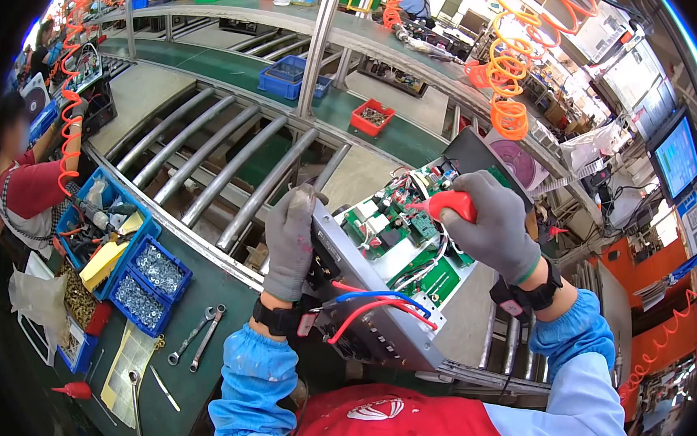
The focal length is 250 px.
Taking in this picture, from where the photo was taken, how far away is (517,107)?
506mm

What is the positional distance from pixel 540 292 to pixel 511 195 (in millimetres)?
129

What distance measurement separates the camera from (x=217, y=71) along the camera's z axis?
1007mm

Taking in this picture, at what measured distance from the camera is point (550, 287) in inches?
8.60

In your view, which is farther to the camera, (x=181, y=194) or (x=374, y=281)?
(x=181, y=194)

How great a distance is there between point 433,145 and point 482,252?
97.2cm

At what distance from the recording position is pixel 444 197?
0.963 ft

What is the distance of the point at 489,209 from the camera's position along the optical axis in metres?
0.230

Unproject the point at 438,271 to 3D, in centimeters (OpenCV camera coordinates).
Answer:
(16.9, 10.1, 44.1)

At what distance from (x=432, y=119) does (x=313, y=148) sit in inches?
27.90

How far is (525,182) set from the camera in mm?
853

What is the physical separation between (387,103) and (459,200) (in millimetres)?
1172

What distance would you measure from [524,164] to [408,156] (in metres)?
0.534

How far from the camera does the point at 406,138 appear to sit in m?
1.067

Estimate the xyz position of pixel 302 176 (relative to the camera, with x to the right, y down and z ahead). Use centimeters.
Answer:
(-25.5, -23.0, 136.2)

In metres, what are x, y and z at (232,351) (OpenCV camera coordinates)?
(-0.142, 0.159, 0.246)

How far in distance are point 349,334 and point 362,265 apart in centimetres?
18.6

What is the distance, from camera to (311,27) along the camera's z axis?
647 millimetres

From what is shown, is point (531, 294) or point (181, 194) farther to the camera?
point (181, 194)

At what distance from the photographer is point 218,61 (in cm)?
104.3
